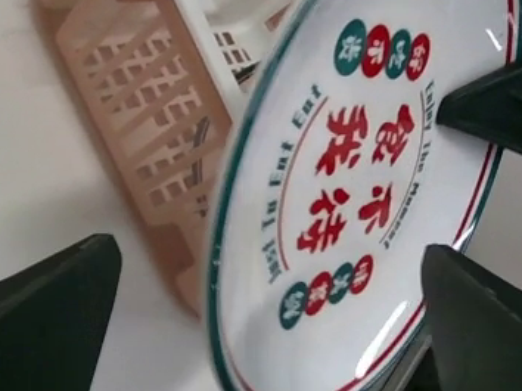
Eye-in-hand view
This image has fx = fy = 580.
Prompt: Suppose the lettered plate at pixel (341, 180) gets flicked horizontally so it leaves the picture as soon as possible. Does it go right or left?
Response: Right.

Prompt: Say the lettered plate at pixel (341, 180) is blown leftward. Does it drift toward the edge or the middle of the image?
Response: The middle.

